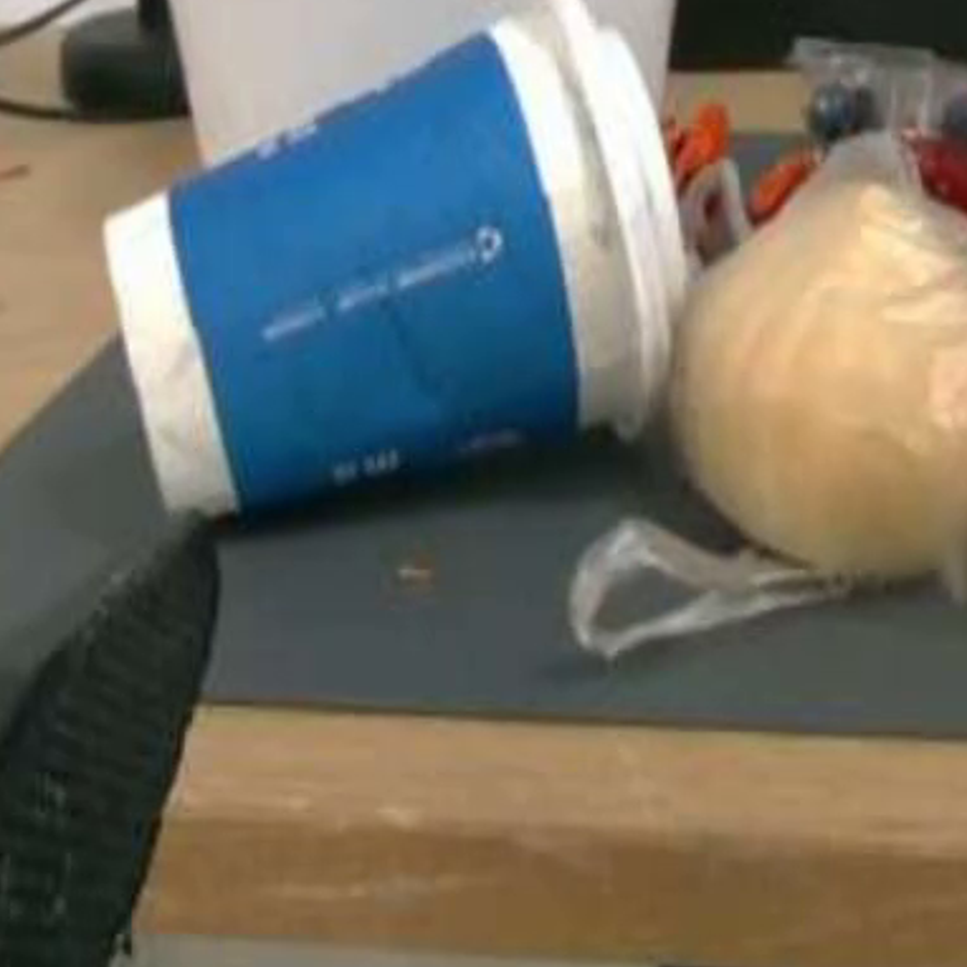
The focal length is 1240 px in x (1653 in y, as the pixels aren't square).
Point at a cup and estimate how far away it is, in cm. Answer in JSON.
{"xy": [403, 274], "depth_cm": 27.5}
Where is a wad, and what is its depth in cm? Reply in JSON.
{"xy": [874, 388], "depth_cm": 25.5}
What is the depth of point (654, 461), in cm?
31.4
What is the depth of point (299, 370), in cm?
27.4
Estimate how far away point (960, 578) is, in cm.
25.3
